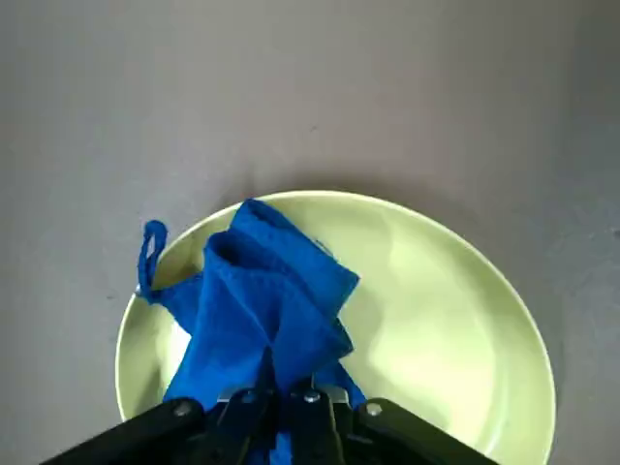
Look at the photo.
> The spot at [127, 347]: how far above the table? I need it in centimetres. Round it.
2 cm
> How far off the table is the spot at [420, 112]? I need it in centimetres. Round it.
0 cm
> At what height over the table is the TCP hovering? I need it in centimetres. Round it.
2 cm
